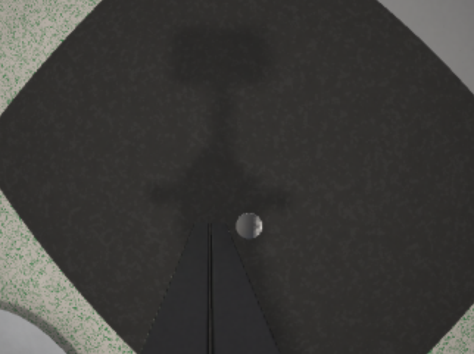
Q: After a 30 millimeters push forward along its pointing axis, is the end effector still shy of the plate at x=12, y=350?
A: yep
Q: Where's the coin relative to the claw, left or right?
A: right
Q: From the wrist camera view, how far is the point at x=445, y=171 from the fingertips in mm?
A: about 242 millimeters
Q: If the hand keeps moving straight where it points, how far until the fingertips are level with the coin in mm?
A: about 119 millimeters
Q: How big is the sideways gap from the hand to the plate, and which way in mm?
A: left 206 millimeters
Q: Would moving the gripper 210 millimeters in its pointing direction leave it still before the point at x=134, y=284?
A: nope
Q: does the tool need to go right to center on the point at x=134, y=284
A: nope
